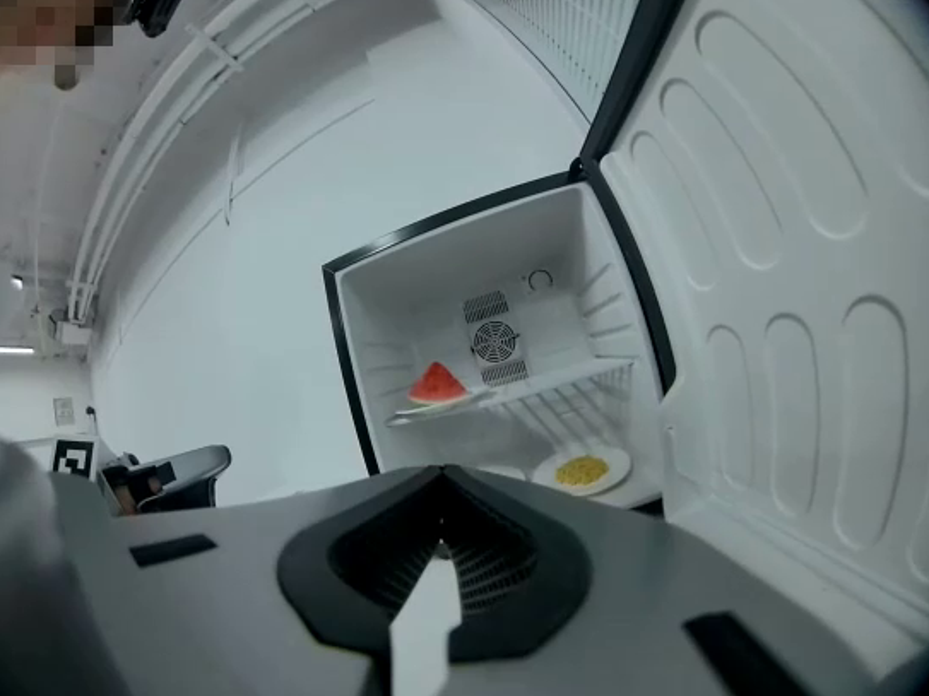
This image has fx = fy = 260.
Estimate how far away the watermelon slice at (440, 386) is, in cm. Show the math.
True size ~ 6.5 cm
Opposite edges: (422, 405), (453, 374)
Apparent size = sqrt((453 - 422)**2 + (405 - 374)**2) = 44 px
Depth = focal length * true size / apparent size = 260 * 6.5 / 44 = 38.4 cm
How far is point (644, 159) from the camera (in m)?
0.169
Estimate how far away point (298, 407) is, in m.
0.809
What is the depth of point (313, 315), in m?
0.804
